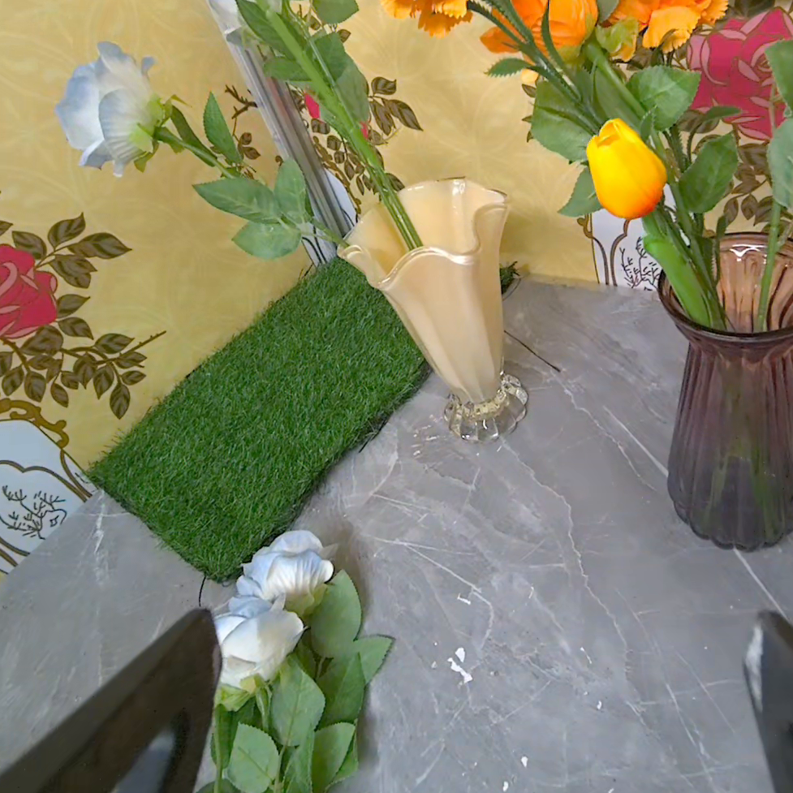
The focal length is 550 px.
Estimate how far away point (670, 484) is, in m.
0.46
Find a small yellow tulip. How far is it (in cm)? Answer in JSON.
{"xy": [626, 166], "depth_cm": 25.6}
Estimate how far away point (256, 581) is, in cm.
45.1
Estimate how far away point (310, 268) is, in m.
0.92
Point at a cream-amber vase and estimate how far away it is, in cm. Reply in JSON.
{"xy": [436, 281], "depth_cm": 42.7}
